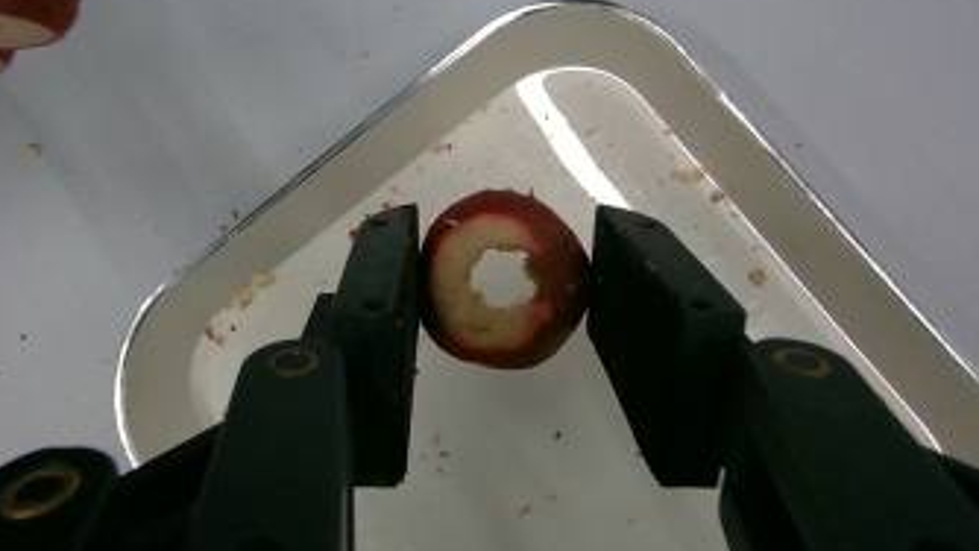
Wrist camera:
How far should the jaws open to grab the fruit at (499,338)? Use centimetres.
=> 2.2 centimetres
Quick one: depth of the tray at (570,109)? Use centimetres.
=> 15.1 centimetres
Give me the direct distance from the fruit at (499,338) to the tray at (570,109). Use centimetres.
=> 8.1 centimetres
